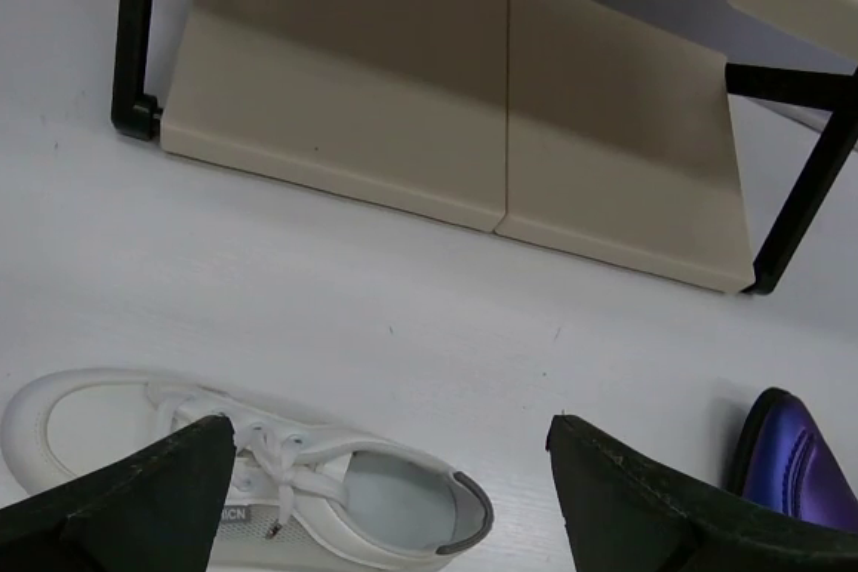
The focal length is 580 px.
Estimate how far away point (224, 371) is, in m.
0.340
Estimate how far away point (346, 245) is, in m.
0.389
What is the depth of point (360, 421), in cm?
35.9
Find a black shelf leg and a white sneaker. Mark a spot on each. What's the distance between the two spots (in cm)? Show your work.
Black shelf leg: pixel (137, 111), depth ≈ 34.2 cm
White sneaker: pixel (328, 500), depth ≈ 26.4 cm
Gap across the image ≈ 24.6 cm
Depth gap = 34.2 − 26.4 = 7.8 cm
Straight-line distance = √(gap across the image² + depth gap²) = √(24.6² + 7.8²) = 25.8 cm
